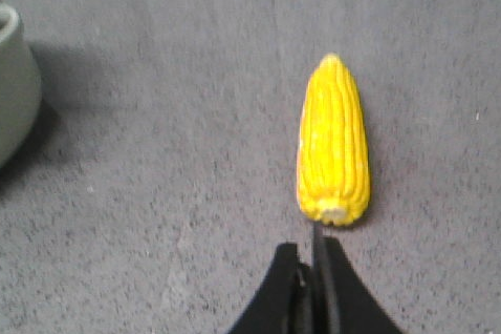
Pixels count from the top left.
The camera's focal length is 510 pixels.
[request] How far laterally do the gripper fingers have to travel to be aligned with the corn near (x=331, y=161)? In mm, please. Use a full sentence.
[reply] To line the gripper up with the corn near (x=331, y=161), it needs to move 17 mm right.
